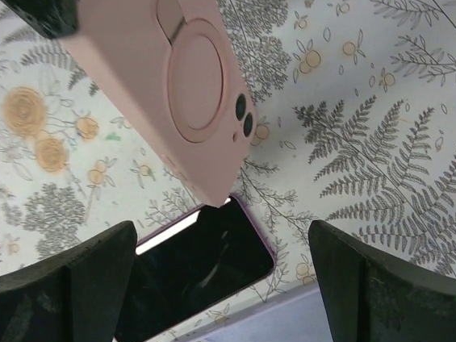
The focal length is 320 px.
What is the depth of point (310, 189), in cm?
22.7
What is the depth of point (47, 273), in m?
0.085
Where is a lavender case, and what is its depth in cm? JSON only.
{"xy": [277, 339], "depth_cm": 24.0}
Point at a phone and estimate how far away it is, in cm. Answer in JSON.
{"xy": [210, 254], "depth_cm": 23.6}
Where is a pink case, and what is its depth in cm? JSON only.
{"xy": [154, 48], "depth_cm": 11.5}
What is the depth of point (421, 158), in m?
0.212
